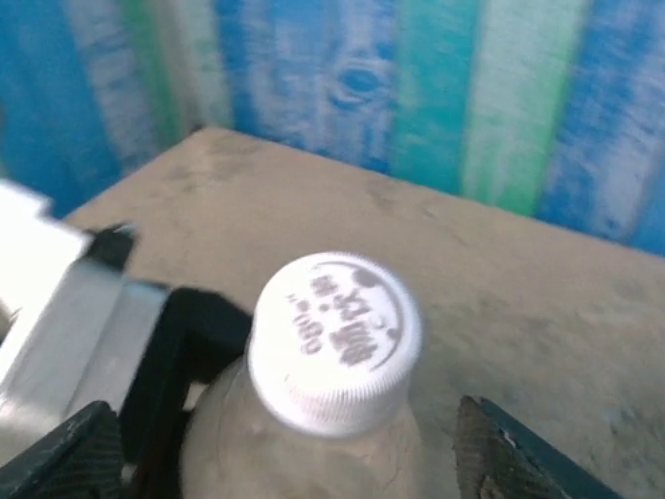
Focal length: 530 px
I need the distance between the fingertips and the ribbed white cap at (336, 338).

Approximately 2 cm.

